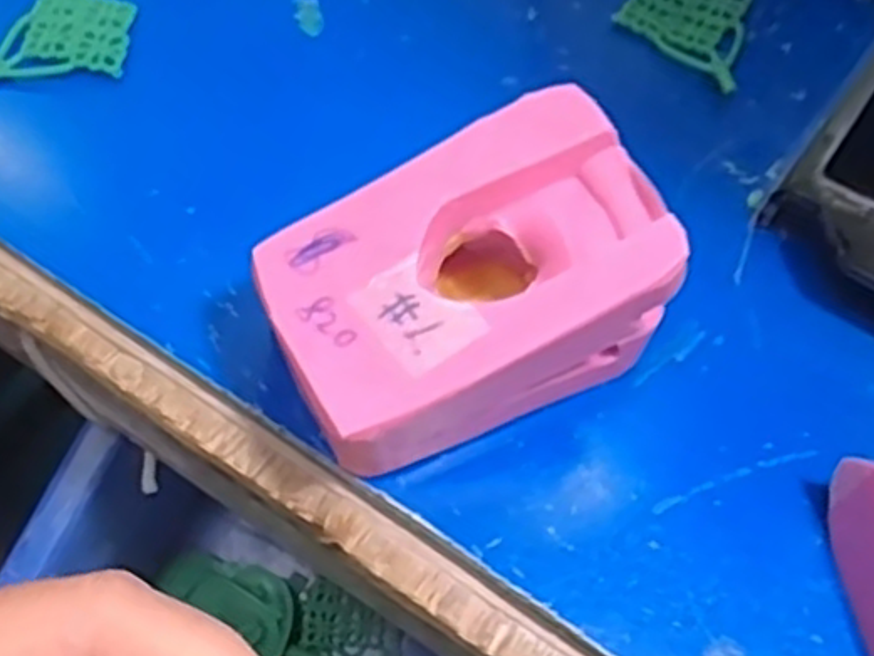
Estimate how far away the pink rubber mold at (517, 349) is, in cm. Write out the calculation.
Edge pixels: (296, 384), (655, 189)
Actual size ≈ 7.9 cm
Size in pixels = √((655 - 296)² + (384 - 189)²) = 409 px
Focal length ≈ 1010 px
Distance = focal length · actual size / size in pixels = 1010 · 7.9 / 409 = 19.5 cm
